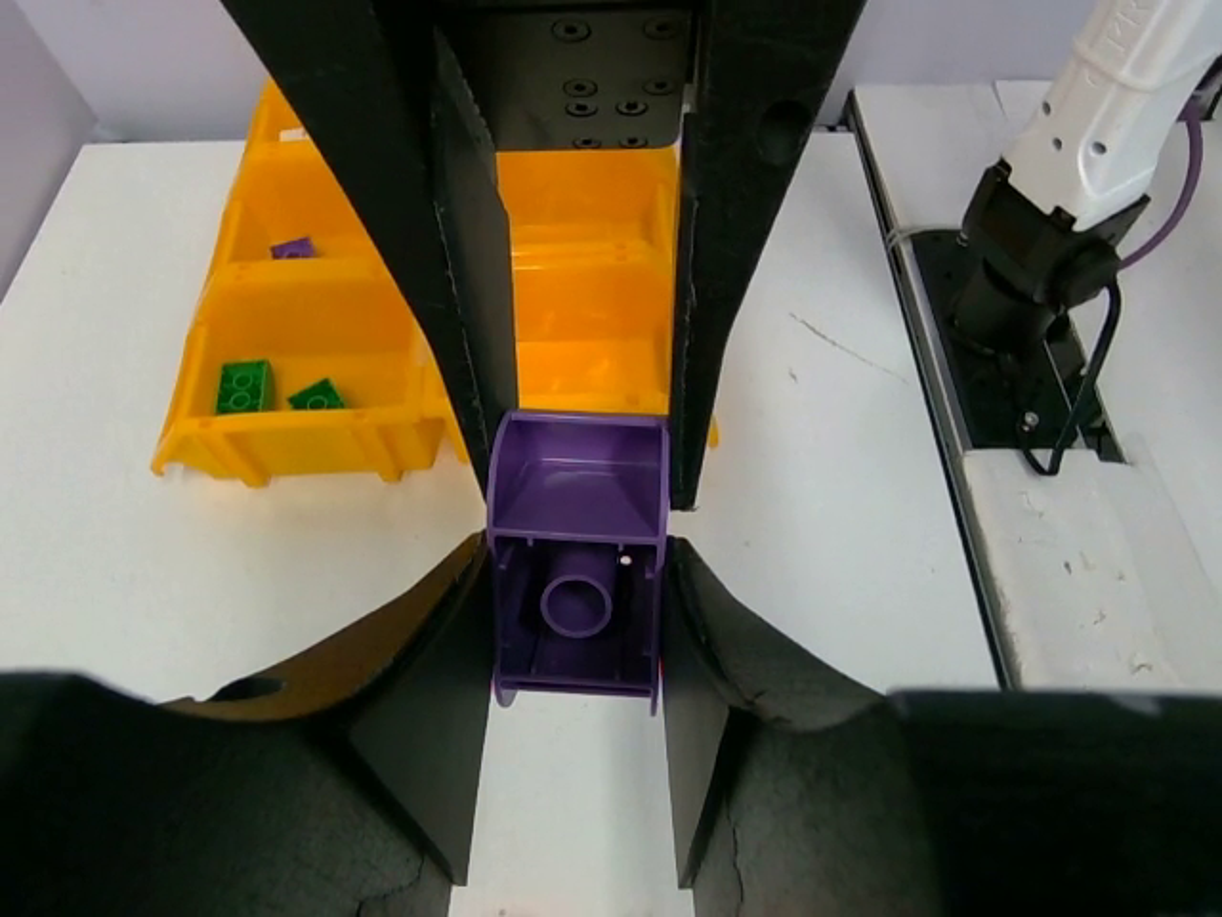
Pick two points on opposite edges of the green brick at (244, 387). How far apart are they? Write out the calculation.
Real size ~ 3.8 cm
Endpoints: (218, 387), (272, 387)
Size in the image = 272 - 218 = 54 px
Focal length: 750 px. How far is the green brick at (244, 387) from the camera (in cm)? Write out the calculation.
Distance = focal length * real size / size in the image = 750 * 3.8 / 54 = 52.8 cm
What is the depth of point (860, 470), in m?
0.50
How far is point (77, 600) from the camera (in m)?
0.45
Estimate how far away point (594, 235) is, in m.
0.60
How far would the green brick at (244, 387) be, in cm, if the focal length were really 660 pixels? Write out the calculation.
Distance = focal length * real size / size in the image = 660 * 3.8 / 54 = 46.4 cm
